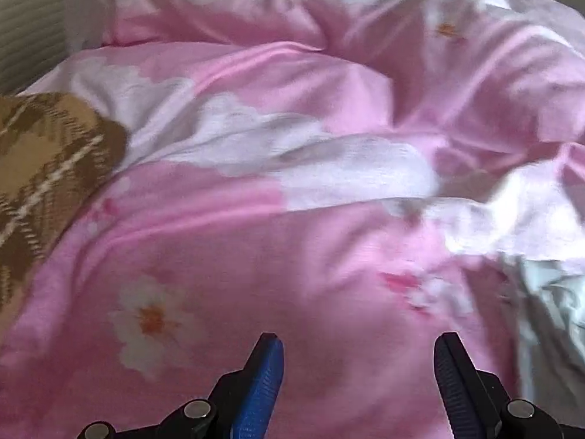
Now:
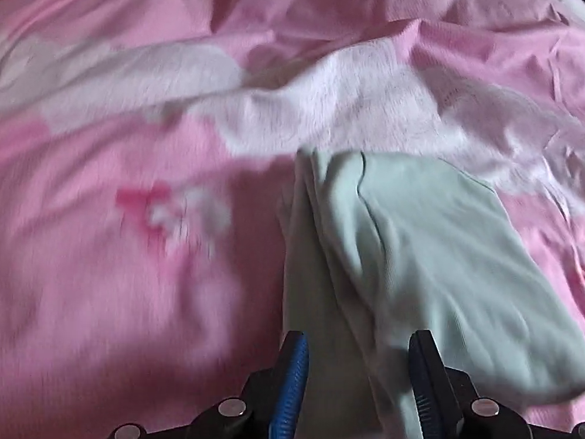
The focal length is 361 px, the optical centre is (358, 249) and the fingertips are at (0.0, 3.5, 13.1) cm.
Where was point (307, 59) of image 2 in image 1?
[492, 173]
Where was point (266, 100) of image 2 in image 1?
[478, 211]
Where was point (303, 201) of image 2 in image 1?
[524, 298]
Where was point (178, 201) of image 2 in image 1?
[426, 287]
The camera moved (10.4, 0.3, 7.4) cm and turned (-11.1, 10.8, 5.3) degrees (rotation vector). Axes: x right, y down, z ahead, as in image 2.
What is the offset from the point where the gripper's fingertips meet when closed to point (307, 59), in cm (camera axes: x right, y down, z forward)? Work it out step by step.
In image 1: (492, 173)
Lens distortion: too large to triangulate
Depth ≈ 26.4 cm
Right of the camera ≈ -4.2 cm
Down from the camera ≈ -15.6 cm
Offset = (right, down, depth) - fingertips = (-4.2, -15.6, 26.4) - (0.0, 3.5, 13.1) = (-4.2, -19.1, 13.3) cm
Would the fingertips close on that exact spot? no
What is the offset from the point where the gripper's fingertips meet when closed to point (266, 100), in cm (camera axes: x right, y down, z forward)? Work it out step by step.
In image 1: (478, 211)
Lens distortion: too large to triangulate
Depth ≈ 22.8 cm
Right of the camera ≈ -6.3 cm
Down from the camera ≈ -10.3 cm
Offset = (right, down, depth) - fingertips = (-6.3, -10.3, 22.8) - (0.0, 3.5, 13.1) = (-6.3, -13.8, 9.7) cm
Would the fingertips close on that exact spot? no
